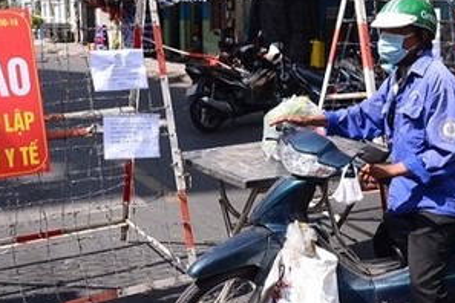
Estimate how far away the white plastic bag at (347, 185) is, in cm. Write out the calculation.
Endpoints: (347, 165), (347, 205)
Physical span ≈ 16.3 cm
Apparent span = 205 - 165 = 40 px
Focal length ≈ 750 px
Distance from the camera = focal length · physical span / apparent span = 750 · 16.3 / 40 = 305.6 cm
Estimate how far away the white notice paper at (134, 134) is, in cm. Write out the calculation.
Endpoints: (102, 134), (159, 134)
Physical span ≈ 33.6 cm
Apparent span = 159 - 102 = 57 px
Distance from the camera = focal length · physical span / apparent span = 750 · 33.6 / 57 = 442.1 cm
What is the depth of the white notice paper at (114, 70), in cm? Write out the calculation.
Endpoints: (89, 70), (147, 70)
Physical span ≈ 33.0 cm
Apparent span = 147 - 89 = 58 px
Distance from the camera = focal length · physical span / apparent span = 750 · 33.0 / 58 = 426.7 cm
